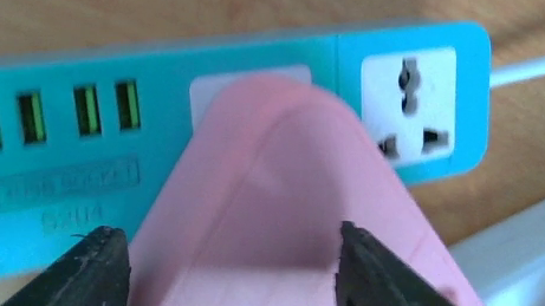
<question>To centre the white power strip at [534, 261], which direction would be counterproductive to pan, left or right?</question>
<answer>left</answer>
<question>If the photo were rotated 360 degrees, which side would the white power strip end up on, left or right?</question>
<answer>right</answer>
<question>Which fits the blank to make this true, farther from or closer to: 'the long pink adapter block at [235, 246] is ___ the camera than the white power strip'?</question>
<answer>closer to</answer>
